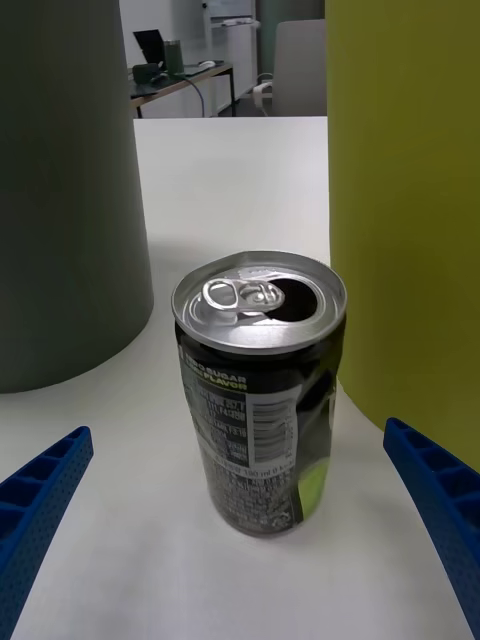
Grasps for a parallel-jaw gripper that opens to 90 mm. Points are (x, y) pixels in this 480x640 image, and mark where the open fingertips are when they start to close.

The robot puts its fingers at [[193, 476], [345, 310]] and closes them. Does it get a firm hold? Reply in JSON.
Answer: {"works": false, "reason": "blocked"}

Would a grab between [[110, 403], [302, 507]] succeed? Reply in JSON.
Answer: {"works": false, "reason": "slips"}

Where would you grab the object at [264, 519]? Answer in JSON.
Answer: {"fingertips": [[166, 351], [344, 427]]}

